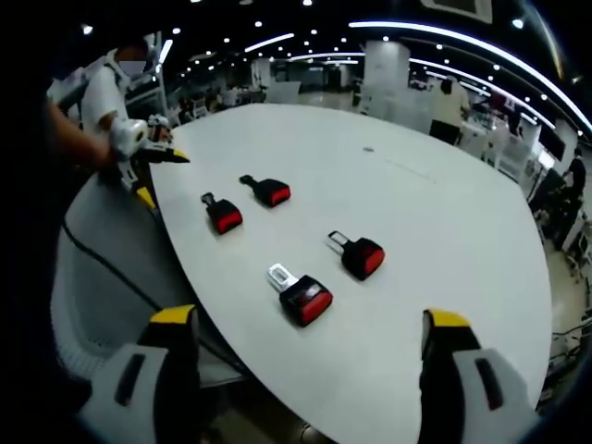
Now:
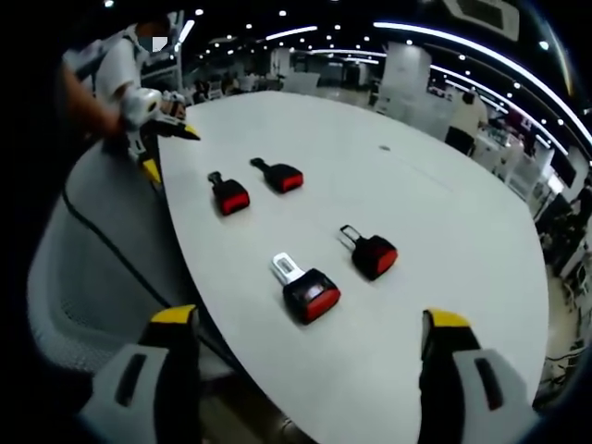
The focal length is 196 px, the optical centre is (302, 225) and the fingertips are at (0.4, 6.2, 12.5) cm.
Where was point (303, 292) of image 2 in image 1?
[298, 297]
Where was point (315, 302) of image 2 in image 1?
[310, 306]
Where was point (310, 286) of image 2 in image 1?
[304, 291]
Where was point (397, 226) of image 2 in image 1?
[384, 225]
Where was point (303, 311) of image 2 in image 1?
[299, 315]
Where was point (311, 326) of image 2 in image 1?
[307, 328]
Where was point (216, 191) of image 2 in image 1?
[210, 211]
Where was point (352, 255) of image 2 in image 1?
[342, 259]
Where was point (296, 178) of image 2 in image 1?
[284, 191]
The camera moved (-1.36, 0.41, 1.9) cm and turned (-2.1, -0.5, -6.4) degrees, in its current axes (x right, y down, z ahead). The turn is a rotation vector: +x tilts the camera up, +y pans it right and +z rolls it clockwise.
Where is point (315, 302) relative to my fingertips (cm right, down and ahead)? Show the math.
Same point in image 1: (310, 306)
Lens distortion: too large to triangulate
Depth by eye ≈ 18.6 cm
Right of the camera ≈ 1.4 cm
Down from the camera ≈ 7.8 cm
From the fingertips = (right, down, depth) − fingertips = (1.4, 7.8, 18.6) − (0.4, 6.2, 12.5) = (1.0, 1.6, 6.1) cm
Between the fingers? no
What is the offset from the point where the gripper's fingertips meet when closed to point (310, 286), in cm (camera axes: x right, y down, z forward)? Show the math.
Same point in image 1: (304, 291)
Lens distortion: too large to triangulate
Depth by eye ≈ 19.7 cm
Right of the camera ≈ 0.9 cm
Down from the camera ≈ 6.3 cm
From the fingertips = (right, down, depth) − fingertips = (0.9, 6.3, 19.7) − (0.4, 6.2, 12.5) = (0.5, 0.1, 7.2) cm
Between the fingers? no
